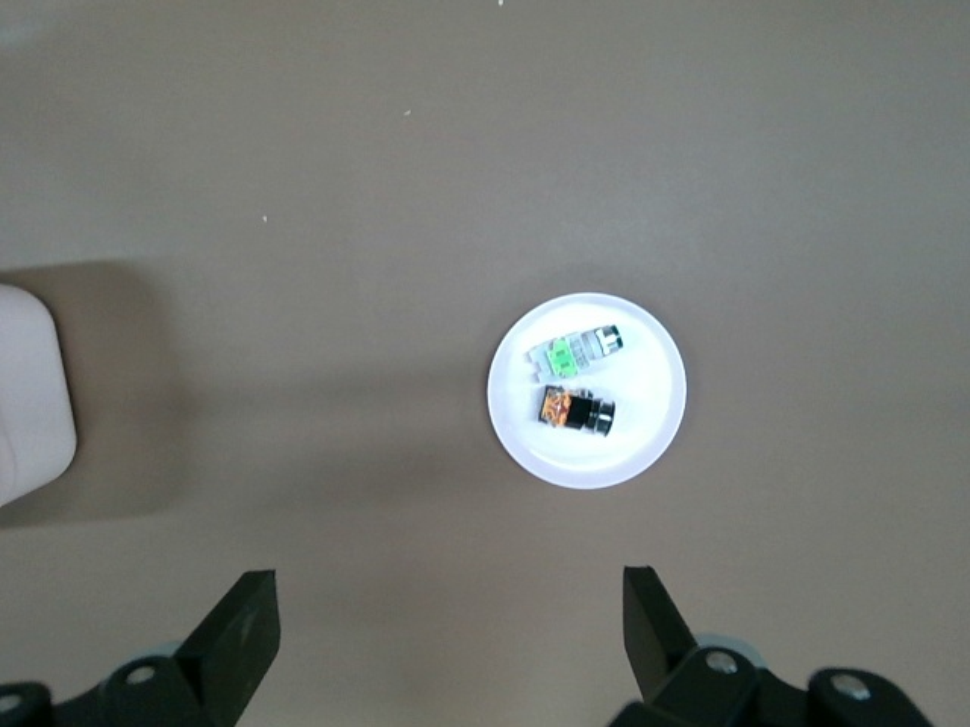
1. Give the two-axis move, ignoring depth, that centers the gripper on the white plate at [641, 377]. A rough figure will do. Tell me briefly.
16 cm to the right and 0 cm up.
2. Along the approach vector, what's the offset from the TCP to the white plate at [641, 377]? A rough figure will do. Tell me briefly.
About 40 cm, forward only.
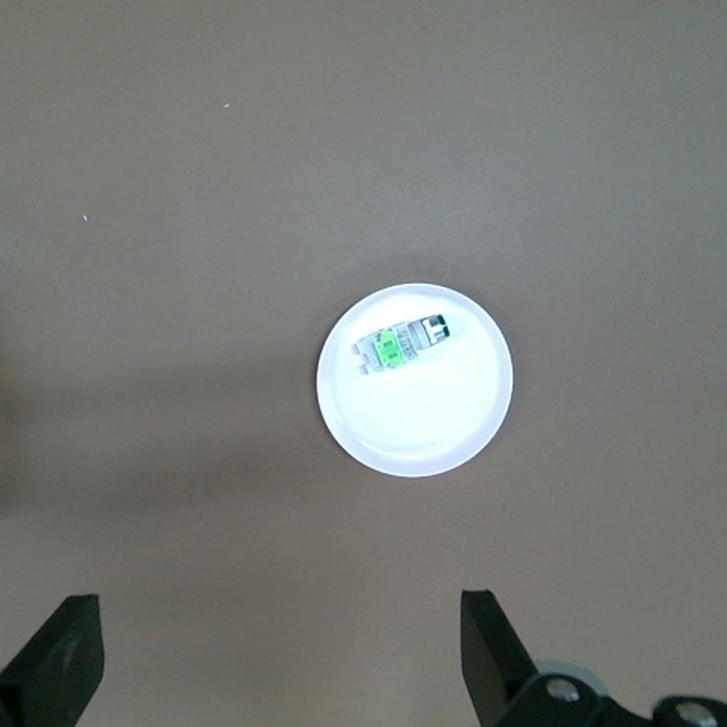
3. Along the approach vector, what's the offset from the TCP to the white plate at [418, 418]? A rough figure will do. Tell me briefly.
About 43 cm, forward only.
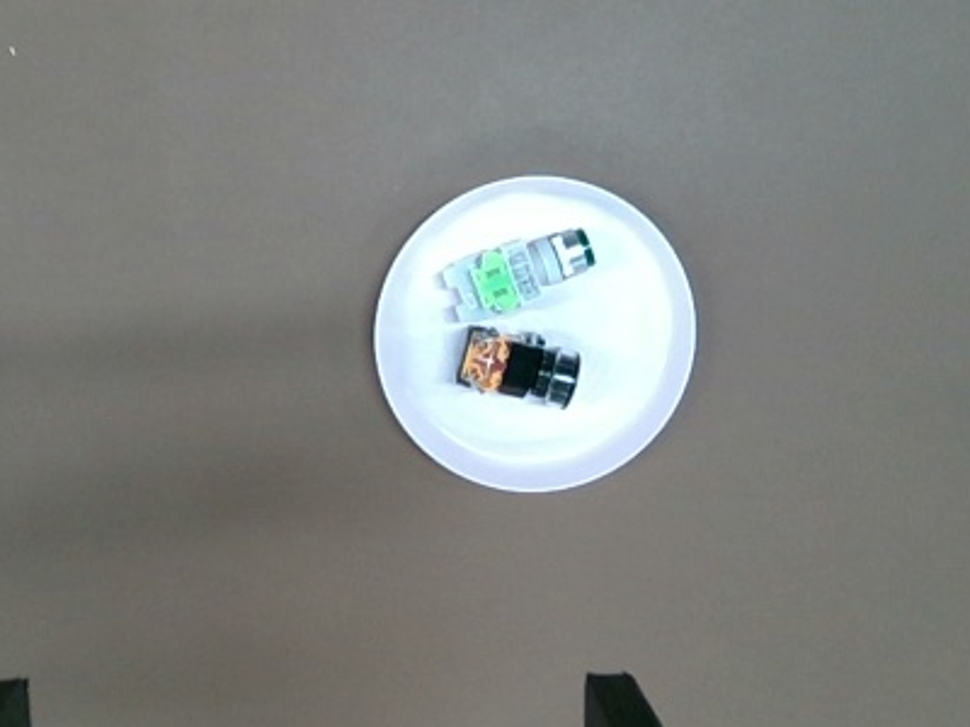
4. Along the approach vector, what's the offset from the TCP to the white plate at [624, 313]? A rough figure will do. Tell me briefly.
About 40 cm, forward only.
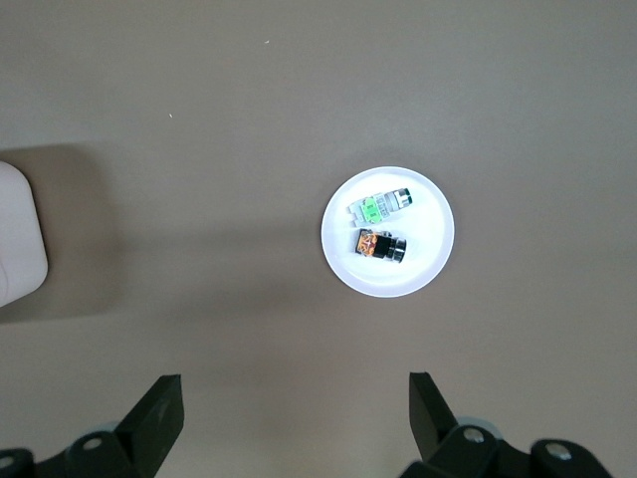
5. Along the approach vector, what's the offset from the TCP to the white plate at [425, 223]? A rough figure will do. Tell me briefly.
About 39 cm, forward only.
